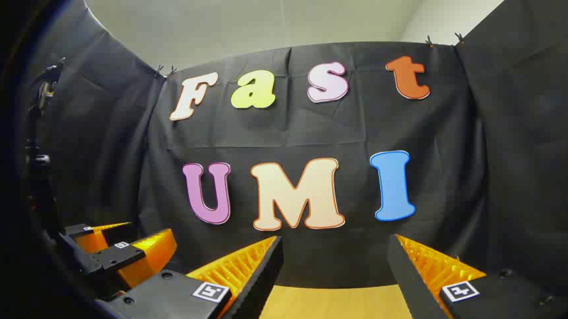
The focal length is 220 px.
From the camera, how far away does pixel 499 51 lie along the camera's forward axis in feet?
1.396

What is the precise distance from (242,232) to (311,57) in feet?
3.476

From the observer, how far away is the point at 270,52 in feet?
3.737

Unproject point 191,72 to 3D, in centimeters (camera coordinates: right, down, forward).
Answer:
(-68.6, -65.6, 128.7)

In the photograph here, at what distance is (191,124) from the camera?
1117 millimetres

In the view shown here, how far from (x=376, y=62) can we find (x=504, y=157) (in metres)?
0.820

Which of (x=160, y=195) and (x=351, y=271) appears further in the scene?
(x=160, y=195)

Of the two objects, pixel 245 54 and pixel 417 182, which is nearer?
pixel 417 182

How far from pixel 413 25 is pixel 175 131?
2.611 metres

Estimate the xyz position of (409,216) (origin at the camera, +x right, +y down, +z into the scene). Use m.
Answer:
(0.488, 0.270, 0.721)

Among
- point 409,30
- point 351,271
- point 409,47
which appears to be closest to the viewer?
point 351,271

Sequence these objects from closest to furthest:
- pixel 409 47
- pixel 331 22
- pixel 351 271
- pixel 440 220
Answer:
pixel 440 220 < pixel 351 271 < pixel 409 47 < pixel 331 22

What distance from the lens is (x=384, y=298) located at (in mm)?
592

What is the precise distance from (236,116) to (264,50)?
0.529 metres

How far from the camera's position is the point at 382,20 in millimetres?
1936

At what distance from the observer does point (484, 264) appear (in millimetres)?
538

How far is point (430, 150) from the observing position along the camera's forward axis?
2.422 feet

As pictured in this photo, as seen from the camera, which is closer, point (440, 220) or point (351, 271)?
point (440, 220)

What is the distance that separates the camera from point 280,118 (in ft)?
3.238

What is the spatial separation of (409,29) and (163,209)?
120.78 inches

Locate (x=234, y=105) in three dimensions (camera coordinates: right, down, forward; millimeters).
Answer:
(-274, -314, 1084)

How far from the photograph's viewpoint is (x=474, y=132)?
2.170 feet

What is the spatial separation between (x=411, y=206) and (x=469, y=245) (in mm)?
386
